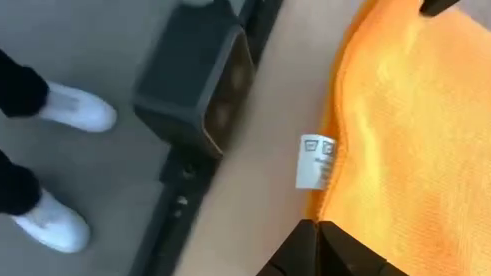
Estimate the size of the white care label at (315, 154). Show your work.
Physical size ≈ 1.9 cm
Edge pixels: (312, 189), (318, 135)
Size in the image = √((318 - 312)² + (189 - 135)²) = 54 px
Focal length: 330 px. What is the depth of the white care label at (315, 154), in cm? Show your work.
Distance from the camera = focal length · physical size / size in the image = 330 · 1.9 / 54 = 11.6 cm
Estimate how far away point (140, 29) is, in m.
0.170
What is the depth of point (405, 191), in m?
0.155
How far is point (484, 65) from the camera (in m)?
0.167
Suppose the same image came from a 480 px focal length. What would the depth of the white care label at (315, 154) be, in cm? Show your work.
Distance from the camera = focal length · physical size / size in the image = 480 · 1.9 / 54 = 16.9 cm
